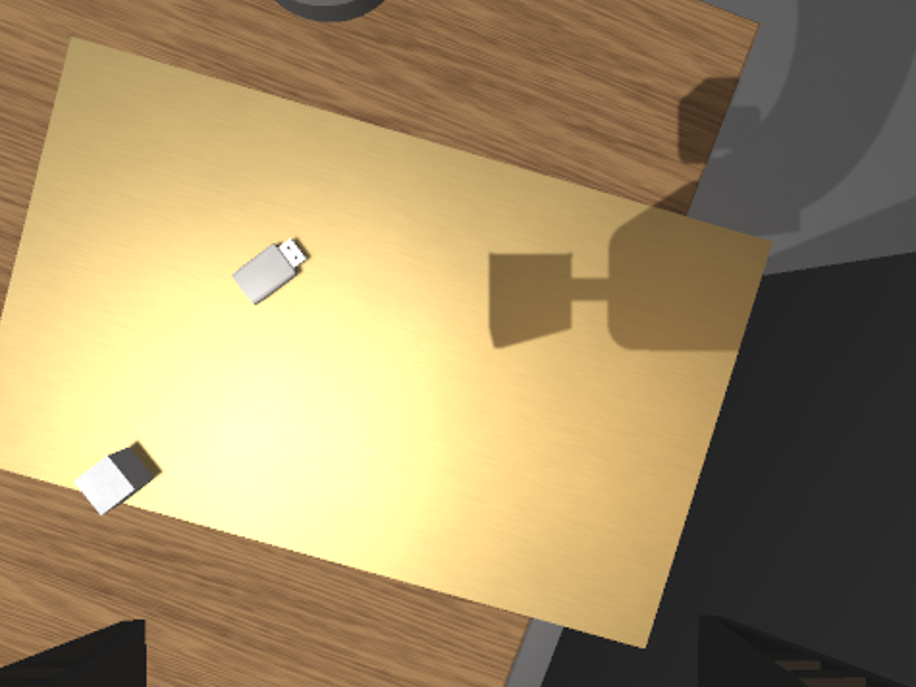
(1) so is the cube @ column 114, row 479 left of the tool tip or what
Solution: yep
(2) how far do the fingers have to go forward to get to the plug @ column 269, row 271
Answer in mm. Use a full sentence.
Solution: Depth-wise, along the approach, the plug @ column 269, row 271 lies in front of the fingers by 229mm.
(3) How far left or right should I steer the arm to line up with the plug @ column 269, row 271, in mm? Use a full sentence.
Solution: Lining my fingers up with the plug @ column 269, row 271 takes a sideways move of 85mm to the left.
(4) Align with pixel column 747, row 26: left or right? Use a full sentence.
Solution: To bring the tool in line with pixel column 747, row 26, nudge it right.
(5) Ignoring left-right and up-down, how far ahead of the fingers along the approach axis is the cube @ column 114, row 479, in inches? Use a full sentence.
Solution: For the fingertips to be even with the cube @ column 114, row 479, the arm must advance 9in.
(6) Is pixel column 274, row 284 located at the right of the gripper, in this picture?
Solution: nope
